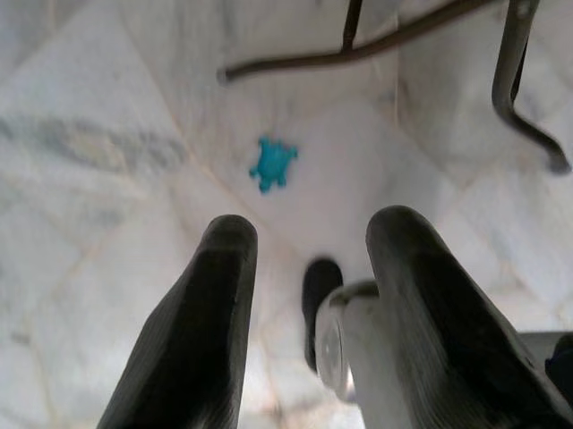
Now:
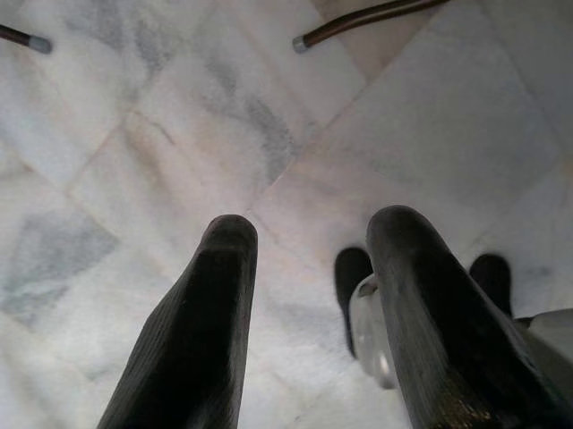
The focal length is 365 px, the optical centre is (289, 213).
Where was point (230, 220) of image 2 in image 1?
on the gripper
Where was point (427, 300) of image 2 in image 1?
on the gripper
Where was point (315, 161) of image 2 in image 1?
hidden
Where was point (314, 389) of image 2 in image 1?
out of view
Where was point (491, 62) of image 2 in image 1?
out of view
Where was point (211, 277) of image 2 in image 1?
on the gripper
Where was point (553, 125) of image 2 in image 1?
out of view
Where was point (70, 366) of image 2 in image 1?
out of view
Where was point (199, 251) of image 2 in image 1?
on the gripper
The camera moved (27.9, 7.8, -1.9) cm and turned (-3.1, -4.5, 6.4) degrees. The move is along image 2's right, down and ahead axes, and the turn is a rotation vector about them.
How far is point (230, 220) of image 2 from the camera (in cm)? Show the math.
Same point in image 1: it moves with the camera, so can't triangulate
Estimated depth ≈ 9.9 cm
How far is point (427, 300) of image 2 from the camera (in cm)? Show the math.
Same point in image 1: it moves with the camera, so can't triangulate
Estimated depth ≈ 6.8 cm
